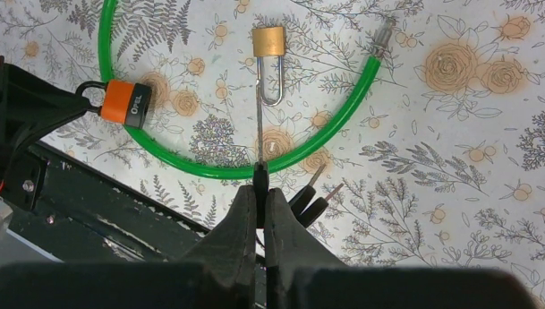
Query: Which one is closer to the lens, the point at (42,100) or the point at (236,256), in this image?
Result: The point at (236,256)
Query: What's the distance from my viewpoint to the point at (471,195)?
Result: Roughly 0.337 m
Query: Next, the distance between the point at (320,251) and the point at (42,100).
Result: Roughly 0.344 m
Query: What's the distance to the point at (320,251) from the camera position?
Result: Roughly 0.088 m
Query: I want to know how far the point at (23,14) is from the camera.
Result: Roughly 0.449 m
